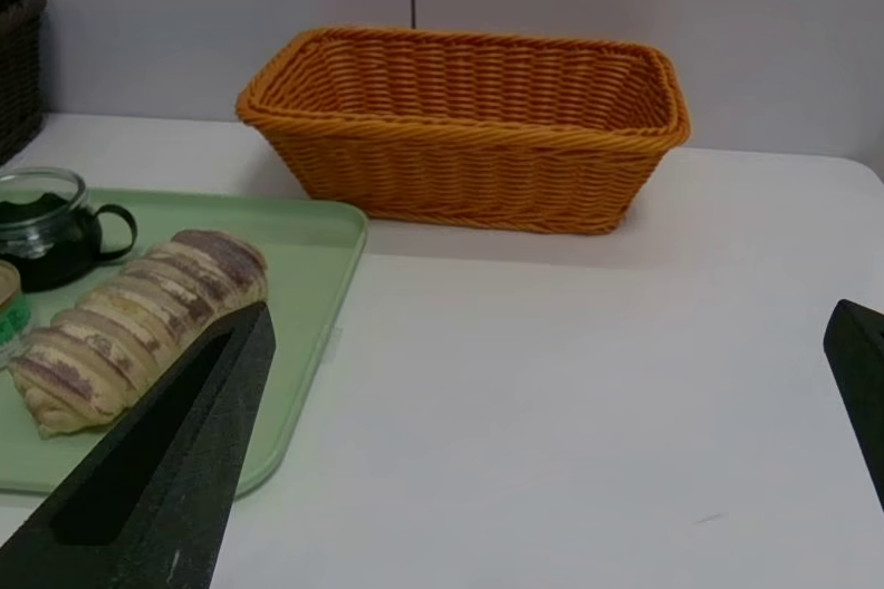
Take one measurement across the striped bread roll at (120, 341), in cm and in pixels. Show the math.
Physical span ≈ 14.8 cm
Edges: (27, 409), (252, 246)
Span in the image = √((252 − 27)² + (409 − 246)²) = 278 px
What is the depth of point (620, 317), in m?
0.438
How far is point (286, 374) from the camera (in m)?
0.389
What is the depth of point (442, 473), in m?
0.341
